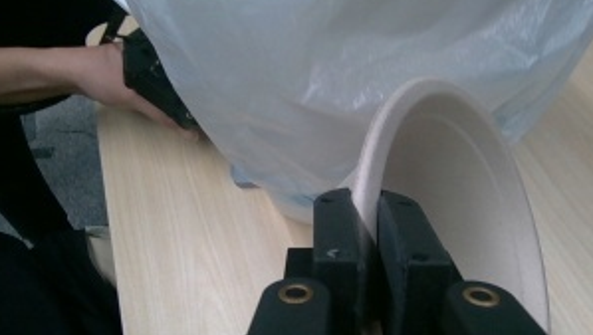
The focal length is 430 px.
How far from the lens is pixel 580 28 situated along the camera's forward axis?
17.5cm

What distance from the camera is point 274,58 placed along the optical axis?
17.0 centimetres

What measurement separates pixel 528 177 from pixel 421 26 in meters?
0.242

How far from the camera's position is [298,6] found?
154mm

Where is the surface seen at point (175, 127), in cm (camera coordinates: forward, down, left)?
(39.5, -3.5, 10.8)

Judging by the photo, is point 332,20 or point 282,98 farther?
point 282,98

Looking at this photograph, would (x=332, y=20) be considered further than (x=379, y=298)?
Yes

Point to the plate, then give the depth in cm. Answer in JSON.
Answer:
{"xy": [465, 183], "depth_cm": 19.9}

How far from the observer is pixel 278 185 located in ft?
0.913

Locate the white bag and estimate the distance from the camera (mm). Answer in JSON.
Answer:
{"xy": [365, 44], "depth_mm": 171}

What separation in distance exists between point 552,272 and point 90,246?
1.445ft

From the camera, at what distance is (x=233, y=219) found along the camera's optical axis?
1.217ft

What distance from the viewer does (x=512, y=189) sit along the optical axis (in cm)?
19.9

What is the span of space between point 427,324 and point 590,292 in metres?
0.297

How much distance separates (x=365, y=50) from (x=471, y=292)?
123mm

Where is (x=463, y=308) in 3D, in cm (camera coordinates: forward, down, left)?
(6.5, 2.2, -2.6)

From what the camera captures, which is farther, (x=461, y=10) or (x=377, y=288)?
(x=461, y=10)

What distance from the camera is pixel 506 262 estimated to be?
7.83 inches

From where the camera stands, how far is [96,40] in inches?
21.28
